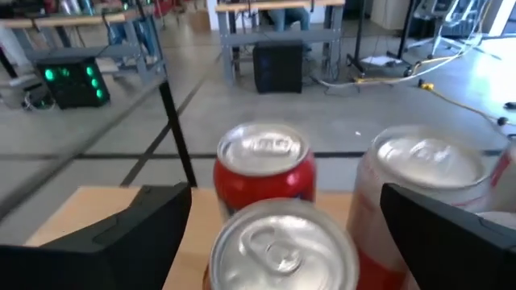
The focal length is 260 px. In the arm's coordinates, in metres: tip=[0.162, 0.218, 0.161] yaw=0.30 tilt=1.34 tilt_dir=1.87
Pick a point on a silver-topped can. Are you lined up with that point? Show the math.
Silver-topped can: at (282, 241)
Where the gripper would land if it went straight down: (283, 213)
Error right in the picture ≈ -0.002 m
Error up in the picture ≈ -0.012 m
Picture right, in the arm's axes = (cos(yaw), sin(yaw)) = (cos(0.30), sin(0.30)) = (0.955, 0.296)
Picture up, in the arm's axes = (-sin(yaw), cos(yaw)) = (-0.296, 0.955)
Move = error right × picture right + error up × picture up = -0.002 × (0.955, 0.296) + (-0.012) × (-0.296, 0.955) = (0.002, -0.012) m
Target = tip + move = (0.162, 0.218) + (0.002, -0.012) = (0.164, 0.206) m
Distance to move = √(0.002² + (-0.012)²) = 0.012 m
Lined up (within 0.02 m)? 0.012 < 0.02, so yes
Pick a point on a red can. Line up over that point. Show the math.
Red can: at (265, 165)
Where the gripper would land if it went straight down: (283, 213)
Error right in the picture ≈ -0.007 m
Error up in the picture ≈ 0.034 m
Picture right, in the arm's axes = (cos(yaw), sin(yaw)) = (cos(0.30), sin(0.30)) = (0.955, 0.296)
Picture up, in the arm's axes = (-sin(yaw), cos(yaw)) = (-0.296, 0.955)
Move = error right × picture right + error up × picture up = -0.007 × (0.955, 0.296) + 0.034 × (-0.296, 0.955) = (-0.017, 0.030) m
Target = tip + move = (0.162, 0.218) + (-0.017, 0.030) = (0.145, 0.248) m
Distance to move = √((-0.017)² + 0.030²) = 0.034 m
Lined up before moving (within 0.02 m)? 0.034 ≥ 0.02, so no
